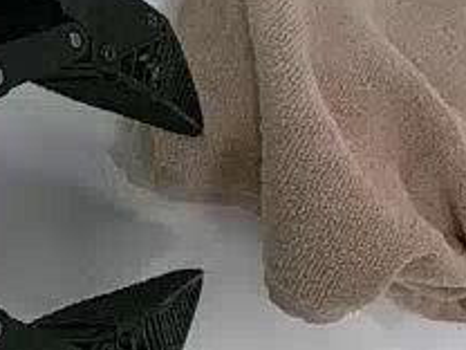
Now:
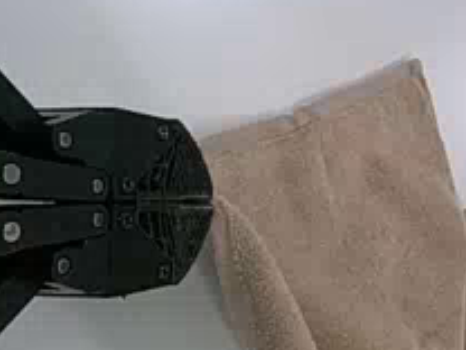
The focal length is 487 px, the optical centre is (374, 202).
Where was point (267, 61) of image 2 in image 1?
out of view
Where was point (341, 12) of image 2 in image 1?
out of view
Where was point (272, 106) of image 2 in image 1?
out of view
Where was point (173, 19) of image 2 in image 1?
out of view
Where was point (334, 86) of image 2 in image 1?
out of view
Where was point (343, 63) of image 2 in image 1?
out of view
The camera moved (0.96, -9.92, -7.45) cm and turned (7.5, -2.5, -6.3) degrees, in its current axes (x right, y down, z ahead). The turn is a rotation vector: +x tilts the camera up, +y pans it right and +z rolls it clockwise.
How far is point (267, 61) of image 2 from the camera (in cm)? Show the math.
Match in image 1: out of view, so can't triangulate
Depth ≈ 31.3 cm
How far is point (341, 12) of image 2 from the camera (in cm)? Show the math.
Match in image 1: out of view, so can't triangulate
Depth ≈ 36.7 cm
